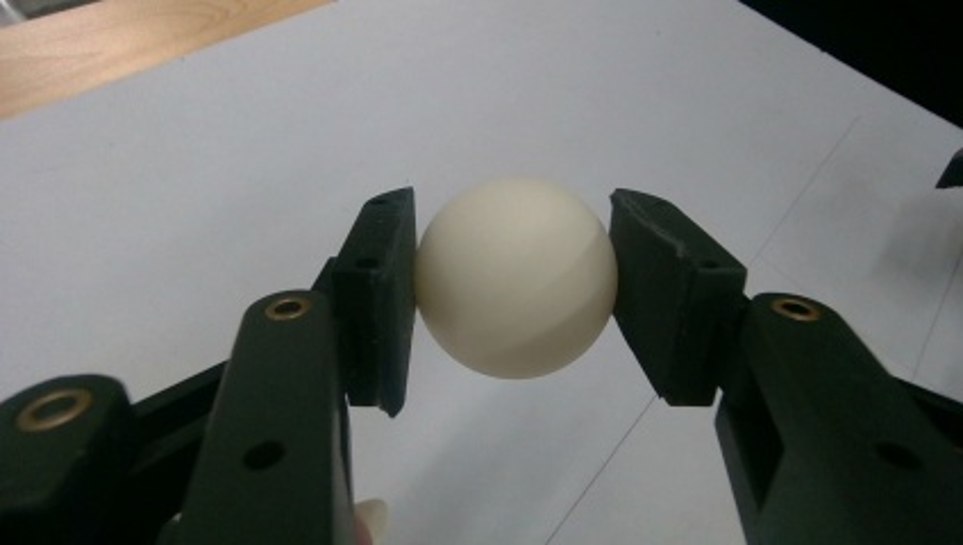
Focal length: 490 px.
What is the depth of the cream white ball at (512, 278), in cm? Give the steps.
True span ~ 4.3 cm
Opposite edges: (416, 278), (616, 278)
Span in pixels = 616 - 416 = 200 px
Distance from the camera = focal length * true span / span in pixels = 490 * 4.3 / 200 = 10.5 cm
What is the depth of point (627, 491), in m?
0.190
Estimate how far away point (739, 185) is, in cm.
29.8
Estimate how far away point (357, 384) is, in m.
0.088
